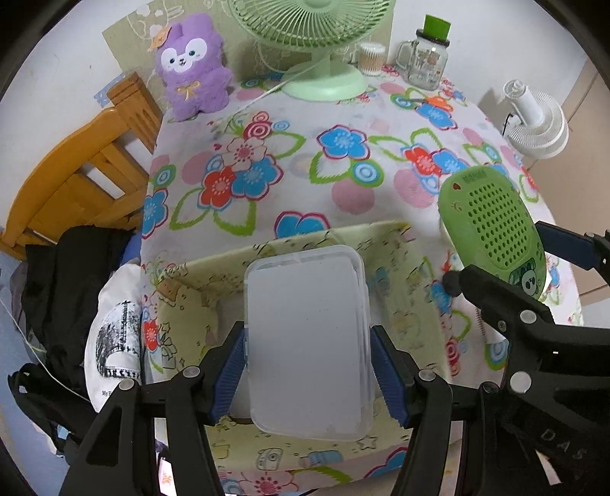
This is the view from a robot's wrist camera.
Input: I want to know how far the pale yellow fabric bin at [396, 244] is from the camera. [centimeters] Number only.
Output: 17.1
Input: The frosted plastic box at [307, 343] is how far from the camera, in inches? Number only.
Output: 3.6
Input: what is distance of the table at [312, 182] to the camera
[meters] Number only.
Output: 0.285
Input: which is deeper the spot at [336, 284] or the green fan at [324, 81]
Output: green fan at [324, 81]
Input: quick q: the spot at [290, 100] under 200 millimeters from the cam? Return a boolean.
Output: false
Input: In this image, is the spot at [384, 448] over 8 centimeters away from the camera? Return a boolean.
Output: true
